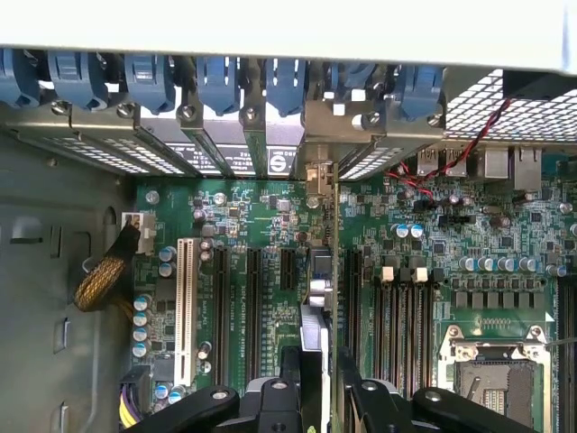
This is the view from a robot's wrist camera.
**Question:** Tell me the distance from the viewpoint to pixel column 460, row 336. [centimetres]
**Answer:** 23 centimetres

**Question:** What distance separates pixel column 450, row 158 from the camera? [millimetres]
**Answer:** 216 millimetres

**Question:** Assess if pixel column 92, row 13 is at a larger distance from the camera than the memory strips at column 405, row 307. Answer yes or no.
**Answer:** no

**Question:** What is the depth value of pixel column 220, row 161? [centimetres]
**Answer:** 18 centimetres

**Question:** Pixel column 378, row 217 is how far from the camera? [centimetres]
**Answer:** 23 centimetres

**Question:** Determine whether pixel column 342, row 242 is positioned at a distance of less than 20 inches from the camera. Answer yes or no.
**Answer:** yes

